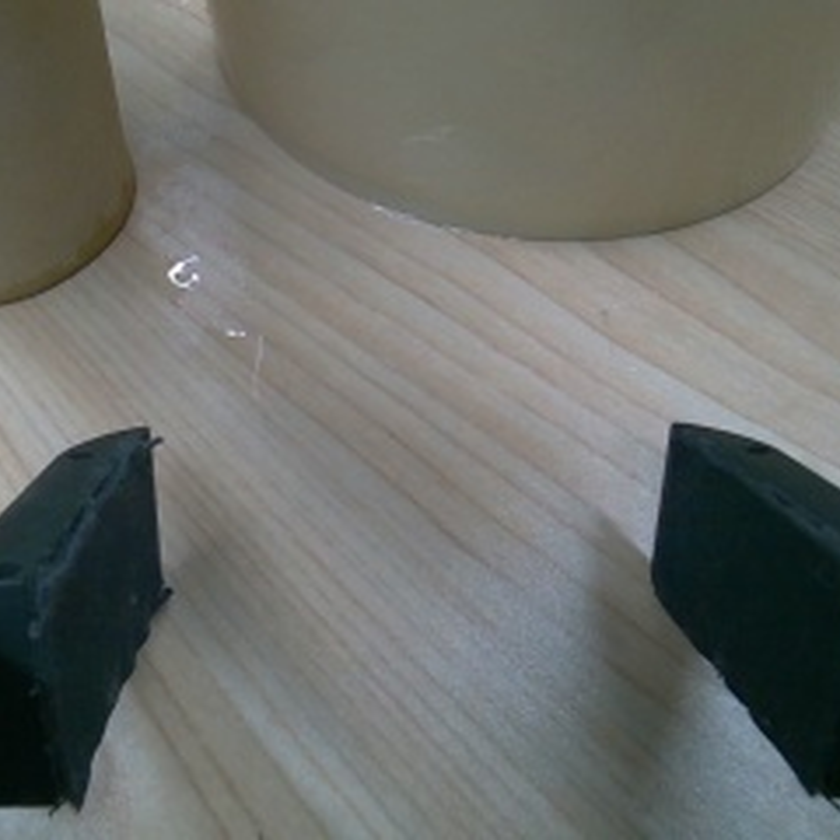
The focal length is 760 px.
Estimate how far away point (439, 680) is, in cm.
9.9
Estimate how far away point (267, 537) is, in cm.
10.8
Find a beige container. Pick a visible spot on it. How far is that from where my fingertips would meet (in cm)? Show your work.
Where the fingertips would meet: at (401, 463), depth: about 11.2 cm
Beige container: at (526, 117), depth: about 11.6 cm
Ahead = object depth - fingertip depth = 11.6 - 11.2 = 0.4 cm
Right of the fingertips: about 1.9 cm
Down from the fingertips: about -5.3 cm
Total distance = sqrt(ahead^2 + right^2 + down^2) = sqrt(0.4^2 + 1.9^2 + (-5.3)^2) = 5.6 cm
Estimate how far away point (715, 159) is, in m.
0.12
